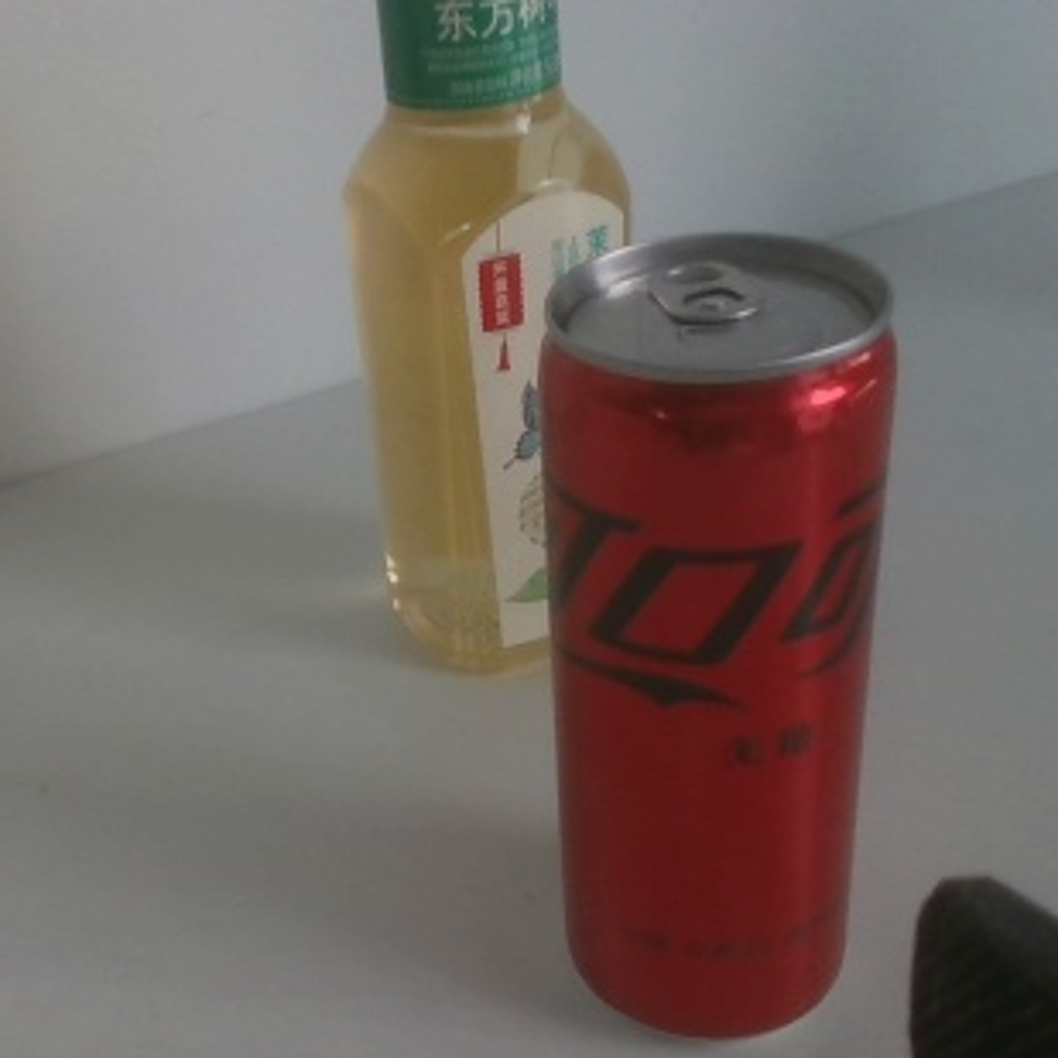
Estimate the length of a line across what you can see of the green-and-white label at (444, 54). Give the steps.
Physical span ≈ 3.8 cm
Edge pixels: (385, 54), (556, 54)
Apparent span = 556 - 385 = 171 px
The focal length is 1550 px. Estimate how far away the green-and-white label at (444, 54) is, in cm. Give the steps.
Distance = focal length · physical span / apparent span = 1550 · 3.8 / 171 = 34.4 cm
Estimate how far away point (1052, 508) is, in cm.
46.7
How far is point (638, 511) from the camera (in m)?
0.24
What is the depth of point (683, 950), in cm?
29.2
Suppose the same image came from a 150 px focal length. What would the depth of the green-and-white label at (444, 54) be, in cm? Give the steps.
Distance = focal length · physical span / apparent span = 150 · 3.8 / 171 = 3.3 cm
